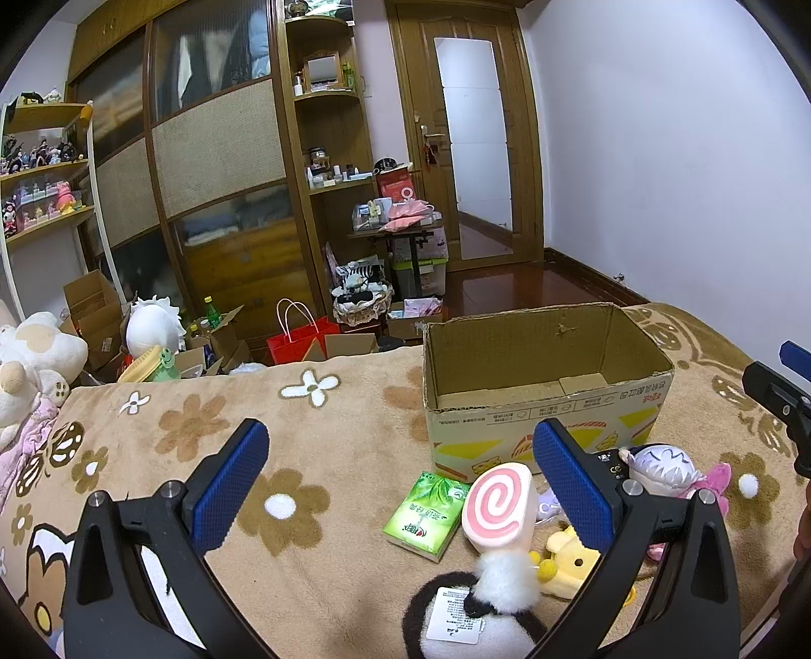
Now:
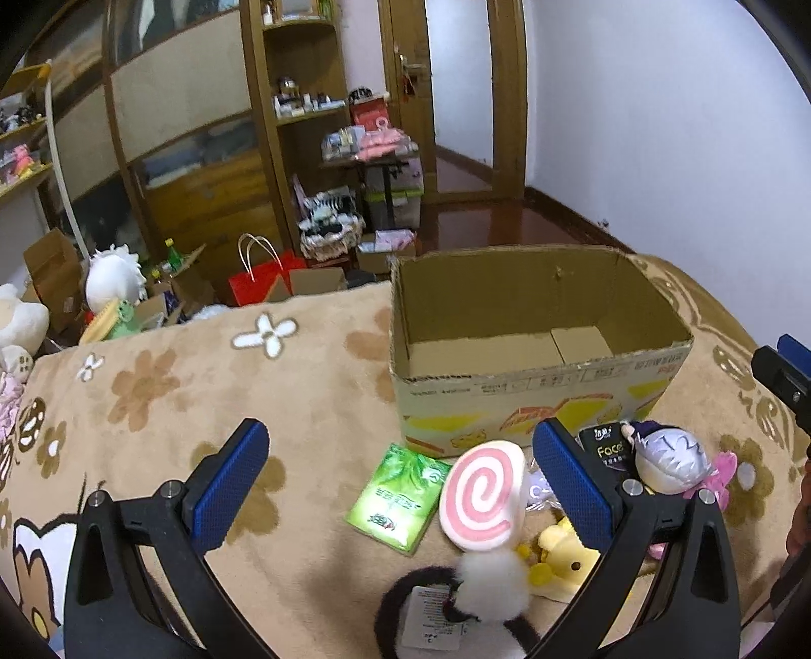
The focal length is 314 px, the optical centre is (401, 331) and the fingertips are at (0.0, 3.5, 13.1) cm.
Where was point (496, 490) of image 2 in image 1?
[508, 498]
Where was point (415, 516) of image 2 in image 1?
[442, 525]
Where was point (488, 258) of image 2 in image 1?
[503, 320]
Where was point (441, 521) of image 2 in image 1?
[463, 527]
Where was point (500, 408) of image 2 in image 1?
[510, 436]
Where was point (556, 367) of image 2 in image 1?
[550, 399]
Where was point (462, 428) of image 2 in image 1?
[480, 455]
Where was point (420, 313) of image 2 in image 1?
[447, 367]
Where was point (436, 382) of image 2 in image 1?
[458, 413]
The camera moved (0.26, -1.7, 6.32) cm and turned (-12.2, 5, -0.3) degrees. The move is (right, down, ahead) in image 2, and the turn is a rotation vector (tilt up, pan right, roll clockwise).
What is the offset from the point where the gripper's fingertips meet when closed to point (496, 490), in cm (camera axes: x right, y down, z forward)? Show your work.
In image 1: (508, 498)
Lens distortion: too large to triangulate
Estimated depth: about 17.0 cm
Right of the camera: about 5.9 cm
Down from the camera: about 9.9 cm
Offset = (right, down, depth) - fingertips = (5.9, 9.9, 17.0) - (0.0, 3.5, 13.1) = (5.9, 6.4, 3.9) cm
Between the fingers? no
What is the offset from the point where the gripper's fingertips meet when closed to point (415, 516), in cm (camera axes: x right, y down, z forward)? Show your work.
In image 1: (442, 525)
Lens distortion: too large to triangulate
Estimated depth: about 18.6 cm
Right of the camera: about 1.0 cm
Down from the camera: about 12.5 cm
Offset = (right, down, depth) - fingertips = (1.0, 12.5, 18.6) - (0.0, 3.5, 13.1) = (1.0, 9.0, 5.5) cm
Between the fingers? no
